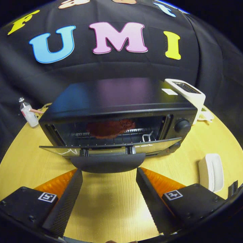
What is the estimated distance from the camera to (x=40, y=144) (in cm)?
33.3

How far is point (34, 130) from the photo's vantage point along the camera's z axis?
40.4 centimetres

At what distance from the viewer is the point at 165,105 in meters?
0.190

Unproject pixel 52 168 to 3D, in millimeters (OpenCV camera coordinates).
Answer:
(-200, 160, 254)

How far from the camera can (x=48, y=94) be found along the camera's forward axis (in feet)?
2.173

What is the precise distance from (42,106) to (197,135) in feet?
3.255

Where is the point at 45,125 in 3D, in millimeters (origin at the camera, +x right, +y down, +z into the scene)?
(-137, 8, 167)

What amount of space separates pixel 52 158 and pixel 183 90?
0.537m

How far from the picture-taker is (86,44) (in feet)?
1.714

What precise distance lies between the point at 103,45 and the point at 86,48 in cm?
11.2

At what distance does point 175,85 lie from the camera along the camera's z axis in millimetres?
391

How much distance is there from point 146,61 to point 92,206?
0.908 metres

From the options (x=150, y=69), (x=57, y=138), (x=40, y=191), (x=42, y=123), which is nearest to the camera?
(x=40, y=191)

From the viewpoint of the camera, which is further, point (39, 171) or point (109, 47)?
point (109, 47)

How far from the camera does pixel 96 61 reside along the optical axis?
2.028 ft

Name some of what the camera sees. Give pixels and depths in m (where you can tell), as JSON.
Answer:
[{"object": "white plate", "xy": [211, 172]}, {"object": "yellow wooden table", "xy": [107, 202], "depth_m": 0.184}, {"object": "red label", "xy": [23, 113]}, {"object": "black toaster oven", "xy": [121, 101], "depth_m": 0.203}]

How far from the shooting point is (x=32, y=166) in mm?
247
